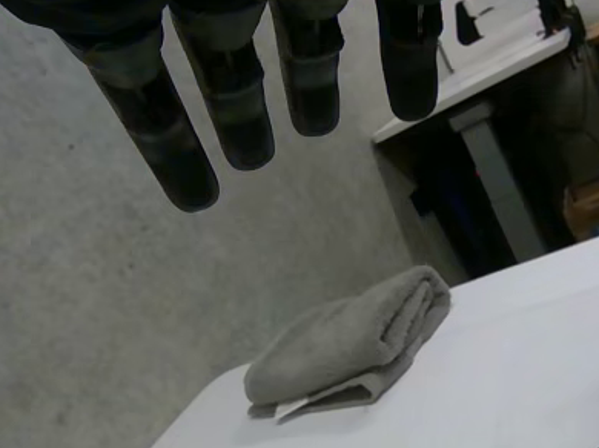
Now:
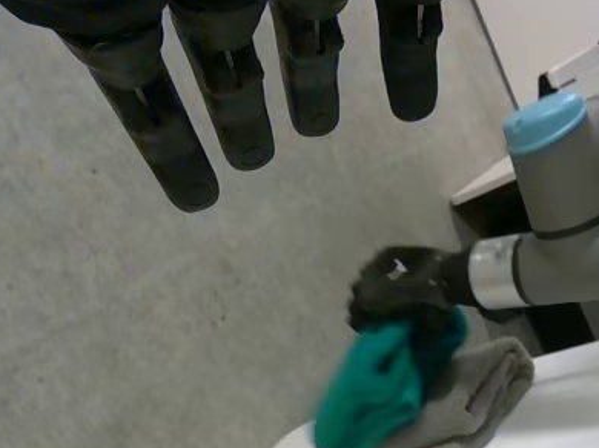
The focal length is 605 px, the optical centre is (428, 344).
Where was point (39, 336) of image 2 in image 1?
out of view
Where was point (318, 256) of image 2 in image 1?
[232, 199]
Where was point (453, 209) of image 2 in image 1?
[376, 147]
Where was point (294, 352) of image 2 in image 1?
[212, 299]
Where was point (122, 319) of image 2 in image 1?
[13, 271]
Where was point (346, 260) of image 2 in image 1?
[262, 202]
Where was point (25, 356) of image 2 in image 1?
out of view
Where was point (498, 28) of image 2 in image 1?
out of view
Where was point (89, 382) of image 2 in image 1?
out of view
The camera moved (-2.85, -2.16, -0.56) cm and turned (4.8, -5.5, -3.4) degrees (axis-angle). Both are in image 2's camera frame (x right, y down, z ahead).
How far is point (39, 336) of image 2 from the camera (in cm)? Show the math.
Match in image 1: out of view, so can't triangulate
Depth ≈ 68.3 cm
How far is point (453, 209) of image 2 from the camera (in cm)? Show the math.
Match in image 1: (376, 147)
Lens distortion: small
With the camera's turn undone = (376, 147) rotated by (-4.8, 5.5, 3.4) degrees = (445, 201)
Disparity in x = 445 - 453 = -8 px, too small to triangulate
Depth ≈ 177.5 cm
